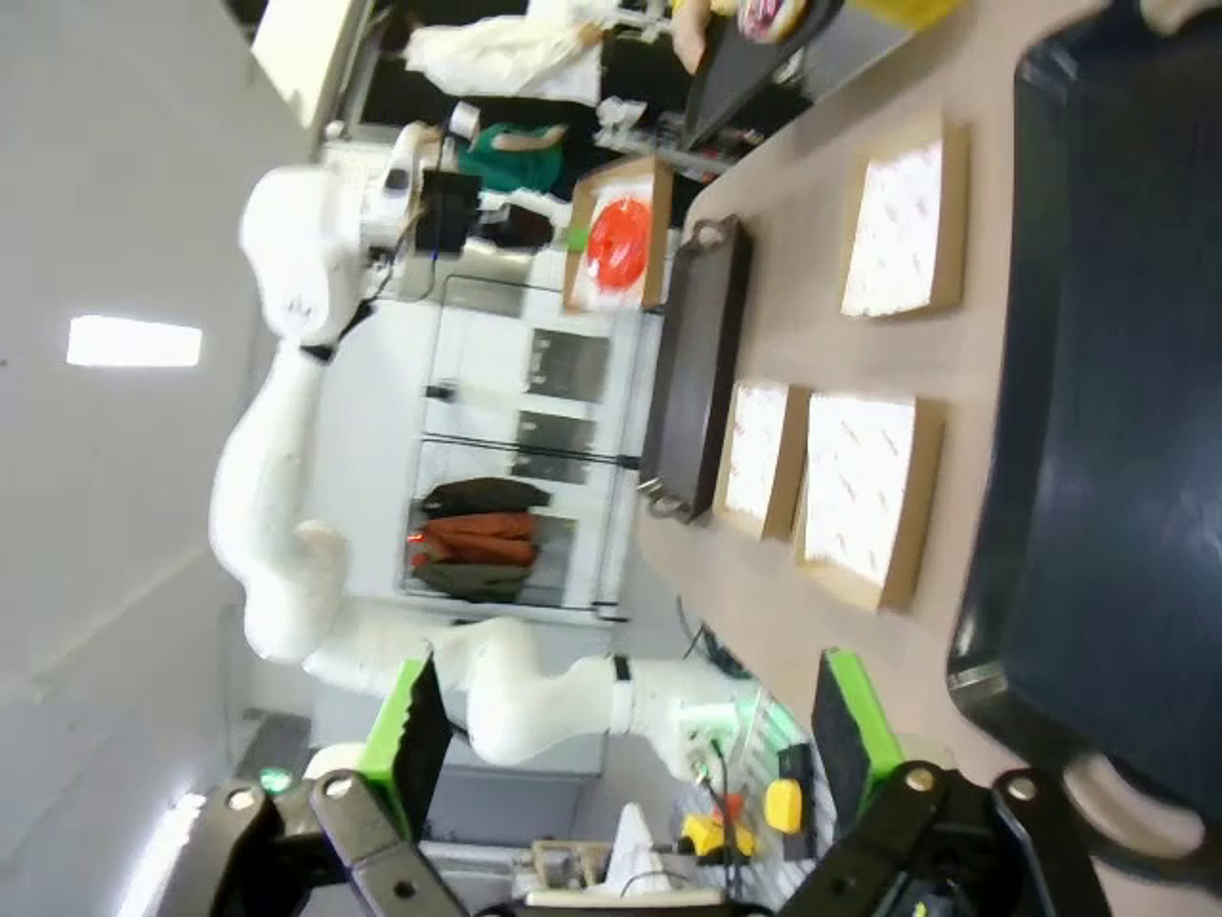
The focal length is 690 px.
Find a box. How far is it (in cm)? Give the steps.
Position in the image: (766, 430)
Endpoints: (750, 535), (775, 382)
Apparent size = √((775 − 750)² + (535 − 382)²) = 155 px
True size ≈ 15.2 cm
Depth = focal length × true size / apparent size = 690 × 15.2 / 155 = 67.7 cm
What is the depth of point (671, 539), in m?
0.972
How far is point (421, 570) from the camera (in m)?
3.940
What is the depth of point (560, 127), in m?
2.621
